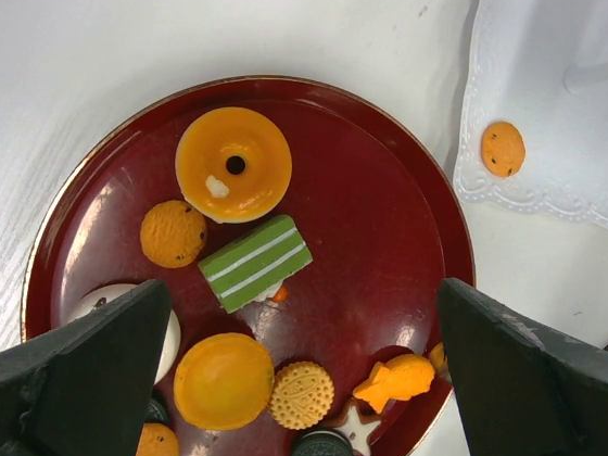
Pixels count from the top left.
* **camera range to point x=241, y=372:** 29.5 cm
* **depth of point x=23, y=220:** 27.8 cm
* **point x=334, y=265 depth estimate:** 33.9 cm
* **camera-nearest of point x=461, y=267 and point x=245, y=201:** Point x=245, y=201
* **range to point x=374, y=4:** 33.8 cm
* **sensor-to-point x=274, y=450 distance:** 33.3 cm
